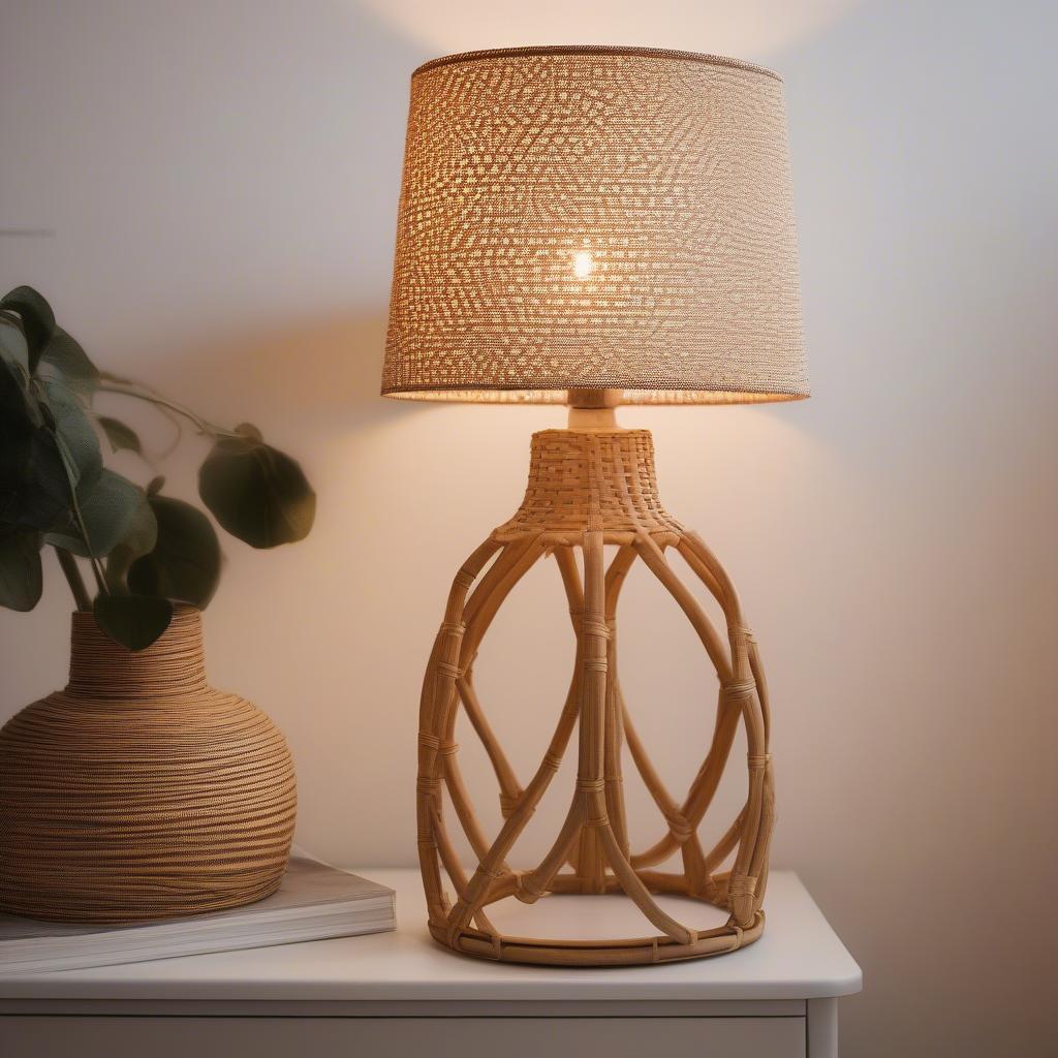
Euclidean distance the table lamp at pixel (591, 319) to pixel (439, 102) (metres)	0.2
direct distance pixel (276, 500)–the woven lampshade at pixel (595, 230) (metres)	0.5
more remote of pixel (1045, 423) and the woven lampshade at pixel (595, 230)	pixel (1045, 423)
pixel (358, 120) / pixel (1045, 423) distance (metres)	0.6
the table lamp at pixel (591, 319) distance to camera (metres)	1.2
